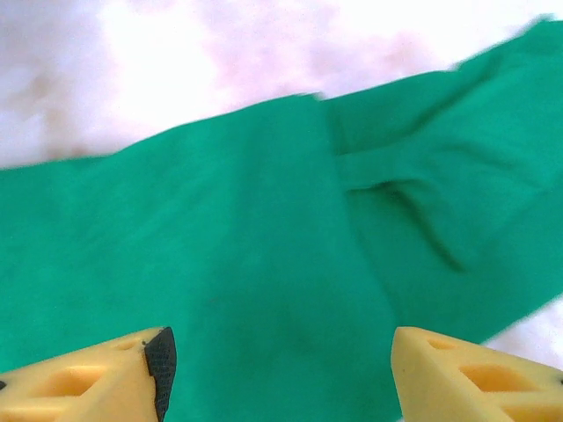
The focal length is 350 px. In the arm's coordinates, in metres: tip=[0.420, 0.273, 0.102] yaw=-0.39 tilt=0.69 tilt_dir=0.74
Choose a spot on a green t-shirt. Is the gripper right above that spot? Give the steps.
Green t-shirt: at (264, 237)
Going straight down, the gripper lands at: (229, 314)
Gap right in the picture ≈ 0.016 m
Gap up in the picture ≈ 0.037 m
Picture right, in the arm's axes = (cos(yaw), sin(yaw)) = (cos(-0.39), sin(-0.39)) = (0.925, -0.380)
Picture up, in the arm's axes = (-sin(yaw), cos(yaw)) = (0.380, 0.925)
Move = gap right × picture right + gap up × picture up = 0.016 × (0.925, -0.380) + 0.037 × (0.380, 0.925) = (0.029, 0.028) m
New position = tip + move = (0.420, 0.273) + (0.029, 0.028) = (0.449, 0.301) m
Distance to move = √(0.029² + 0.028²) = 0.040 m
Lined up (within 0.02 m)? 0.040 ≥ 0.02, so no
